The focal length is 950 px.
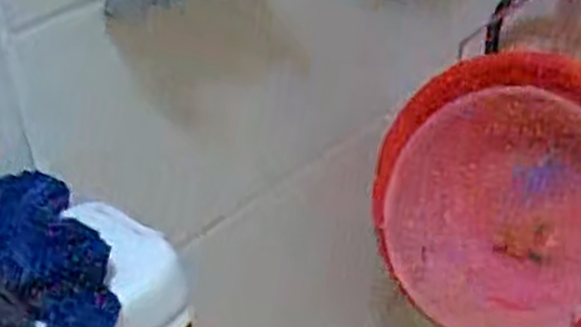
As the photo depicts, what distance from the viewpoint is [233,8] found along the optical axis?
1057mm

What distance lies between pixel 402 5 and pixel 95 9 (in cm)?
35.3

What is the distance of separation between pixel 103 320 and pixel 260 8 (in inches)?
19.01

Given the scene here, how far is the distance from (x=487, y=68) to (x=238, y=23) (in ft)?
0.933

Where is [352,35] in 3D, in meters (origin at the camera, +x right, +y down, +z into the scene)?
(0.072, -0.147, 1.090)

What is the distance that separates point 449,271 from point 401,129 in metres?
0.179

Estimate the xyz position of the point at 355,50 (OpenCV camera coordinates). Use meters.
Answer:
(0.075, -0.130, 1.094)

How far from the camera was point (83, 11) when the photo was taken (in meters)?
0.966

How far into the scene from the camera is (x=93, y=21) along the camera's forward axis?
3.201ft

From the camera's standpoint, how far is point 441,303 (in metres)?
1.093

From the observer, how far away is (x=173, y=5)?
40.66 inches

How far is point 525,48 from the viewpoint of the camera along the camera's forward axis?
104.9 centimetres

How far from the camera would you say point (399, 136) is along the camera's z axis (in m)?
1.029

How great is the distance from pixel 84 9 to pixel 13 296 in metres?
0.386

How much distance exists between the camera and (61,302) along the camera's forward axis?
69.4cm

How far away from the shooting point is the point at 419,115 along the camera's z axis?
3.411ft

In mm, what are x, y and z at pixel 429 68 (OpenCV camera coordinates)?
(169, -116, 1156)

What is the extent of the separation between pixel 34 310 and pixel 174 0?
44.6 cm
